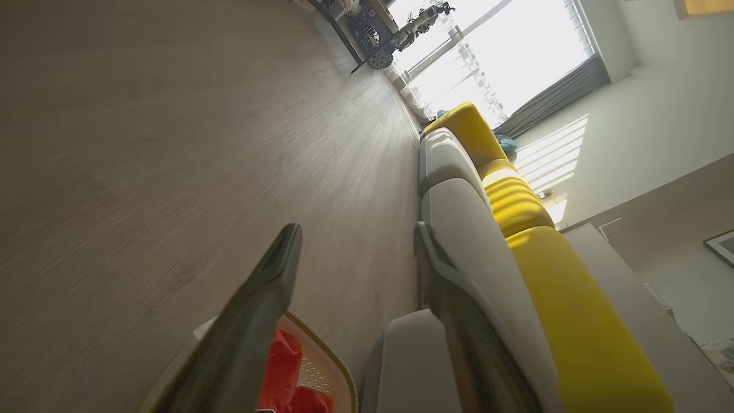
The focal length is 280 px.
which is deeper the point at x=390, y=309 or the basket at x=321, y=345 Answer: The point at x=390, y=309 is further away.
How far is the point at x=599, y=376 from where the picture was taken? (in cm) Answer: I'd estimate 101.7 centimetres.
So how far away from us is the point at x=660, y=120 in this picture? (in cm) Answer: 240.9 centimetres.
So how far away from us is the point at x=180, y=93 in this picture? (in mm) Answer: I'd say 726 millimetres.
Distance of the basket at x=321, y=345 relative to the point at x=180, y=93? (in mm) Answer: approx 715 millimetres
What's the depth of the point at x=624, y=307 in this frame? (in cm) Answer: 143.9 centimetres, roughly.
